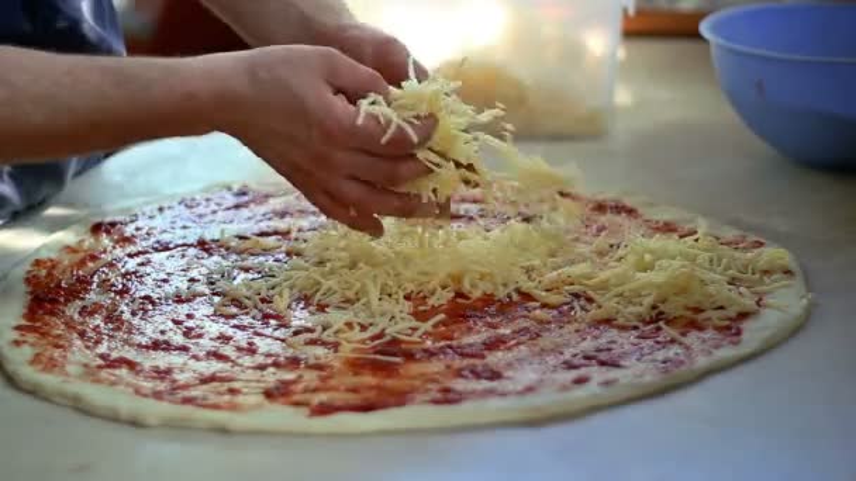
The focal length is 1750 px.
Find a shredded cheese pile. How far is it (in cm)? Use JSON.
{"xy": [501, 251], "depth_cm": 114.5}
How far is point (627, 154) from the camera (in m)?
1.44
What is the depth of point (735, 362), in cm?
104.5
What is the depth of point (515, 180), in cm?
117.4
